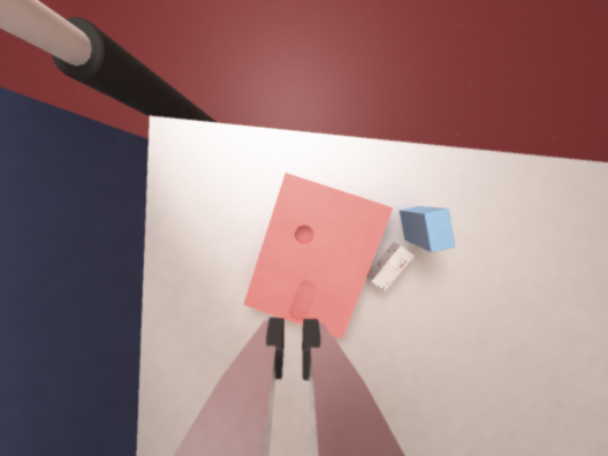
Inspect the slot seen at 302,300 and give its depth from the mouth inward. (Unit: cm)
0.6

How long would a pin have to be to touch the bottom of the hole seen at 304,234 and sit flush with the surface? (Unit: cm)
1.5

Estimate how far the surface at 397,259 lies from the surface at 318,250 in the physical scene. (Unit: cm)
12.1

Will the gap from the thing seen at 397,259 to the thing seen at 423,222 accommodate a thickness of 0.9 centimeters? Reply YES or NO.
YES

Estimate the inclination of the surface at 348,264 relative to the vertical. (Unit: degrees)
90

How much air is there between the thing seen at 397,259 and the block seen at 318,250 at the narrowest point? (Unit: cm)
1.1

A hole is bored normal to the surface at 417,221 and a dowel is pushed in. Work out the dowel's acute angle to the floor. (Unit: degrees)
0

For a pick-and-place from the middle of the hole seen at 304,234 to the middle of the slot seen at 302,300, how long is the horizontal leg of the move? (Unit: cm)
10.4

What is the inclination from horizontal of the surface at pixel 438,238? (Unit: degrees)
0

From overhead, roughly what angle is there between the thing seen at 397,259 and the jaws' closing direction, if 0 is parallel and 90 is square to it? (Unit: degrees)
55

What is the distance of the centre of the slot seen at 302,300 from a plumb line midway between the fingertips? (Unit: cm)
10.6

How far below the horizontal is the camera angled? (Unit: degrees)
84

